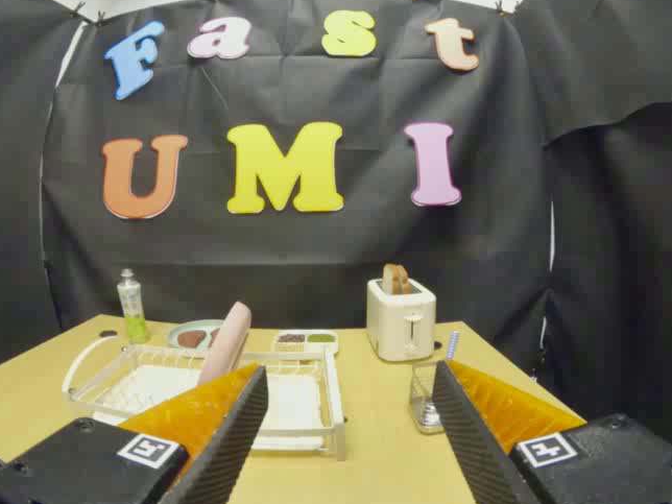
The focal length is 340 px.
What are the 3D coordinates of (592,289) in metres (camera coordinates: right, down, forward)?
(0.755, 0.142, 0.779)

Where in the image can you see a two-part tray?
[306, 352]

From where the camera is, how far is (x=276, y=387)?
56.1cm

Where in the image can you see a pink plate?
(226, 343)

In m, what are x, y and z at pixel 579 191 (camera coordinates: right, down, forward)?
(0.741, -0.202, 0.811)

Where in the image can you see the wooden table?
[345,499]

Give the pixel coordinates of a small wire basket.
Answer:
(424, 396)

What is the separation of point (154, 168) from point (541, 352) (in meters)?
1.51

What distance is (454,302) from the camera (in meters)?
1.02

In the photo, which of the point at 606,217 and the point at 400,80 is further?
the point at 400,80

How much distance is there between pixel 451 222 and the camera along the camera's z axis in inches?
39.42

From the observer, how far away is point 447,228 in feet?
3.29

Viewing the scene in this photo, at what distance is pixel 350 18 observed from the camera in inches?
36.27

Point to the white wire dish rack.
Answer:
(314, 420)

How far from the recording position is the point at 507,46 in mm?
911

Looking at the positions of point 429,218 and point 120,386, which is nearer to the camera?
point 120,386

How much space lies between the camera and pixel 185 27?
0.86 metres

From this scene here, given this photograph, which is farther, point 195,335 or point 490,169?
point 490,169

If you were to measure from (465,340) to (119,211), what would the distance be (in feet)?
3.65

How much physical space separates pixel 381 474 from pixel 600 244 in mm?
879

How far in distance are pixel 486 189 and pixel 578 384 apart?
32.24 inches

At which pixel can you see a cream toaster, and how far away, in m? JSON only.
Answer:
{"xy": [400, 320], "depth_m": 0.671}

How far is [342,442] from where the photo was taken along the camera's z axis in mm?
372
